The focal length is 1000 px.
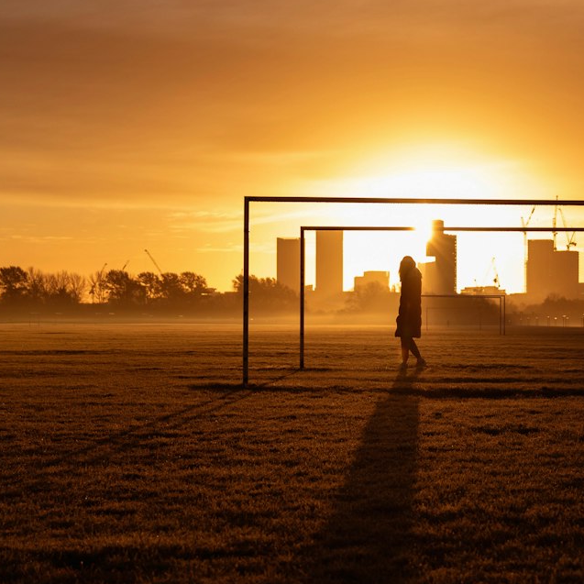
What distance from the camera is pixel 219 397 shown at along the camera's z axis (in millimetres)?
14741

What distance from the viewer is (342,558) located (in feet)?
17.7

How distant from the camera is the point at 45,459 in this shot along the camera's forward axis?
8.98 metres

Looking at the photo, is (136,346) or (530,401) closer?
(530,401)

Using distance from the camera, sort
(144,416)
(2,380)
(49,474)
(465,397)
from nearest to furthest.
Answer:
(49,474) → (144,416) → (465,397) → (2,380)

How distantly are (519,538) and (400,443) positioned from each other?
3.95 metres

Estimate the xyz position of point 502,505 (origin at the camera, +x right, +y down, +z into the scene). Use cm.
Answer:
(146, 148, 688)

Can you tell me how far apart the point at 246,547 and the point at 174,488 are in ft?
6.48

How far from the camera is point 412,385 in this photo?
16698 mm

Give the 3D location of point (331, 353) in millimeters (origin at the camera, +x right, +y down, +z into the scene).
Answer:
(1073, 1675, 27146)

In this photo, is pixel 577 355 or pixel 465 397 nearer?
pixel 465 397

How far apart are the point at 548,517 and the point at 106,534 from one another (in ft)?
9.32

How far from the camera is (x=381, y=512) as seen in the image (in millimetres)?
6679

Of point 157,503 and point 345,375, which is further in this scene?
point 345,375

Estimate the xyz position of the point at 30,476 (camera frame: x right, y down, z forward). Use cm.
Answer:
(-213, 151, 817)

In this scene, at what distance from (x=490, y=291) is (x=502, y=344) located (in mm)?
23445

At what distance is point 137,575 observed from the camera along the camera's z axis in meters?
5.19

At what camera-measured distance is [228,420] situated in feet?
39.0

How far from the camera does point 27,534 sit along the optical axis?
6.07m

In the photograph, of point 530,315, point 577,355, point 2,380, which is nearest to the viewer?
point 2,380

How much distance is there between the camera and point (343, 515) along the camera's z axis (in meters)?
6.53

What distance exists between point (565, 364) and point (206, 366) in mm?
8046

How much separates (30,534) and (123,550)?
2.49ft
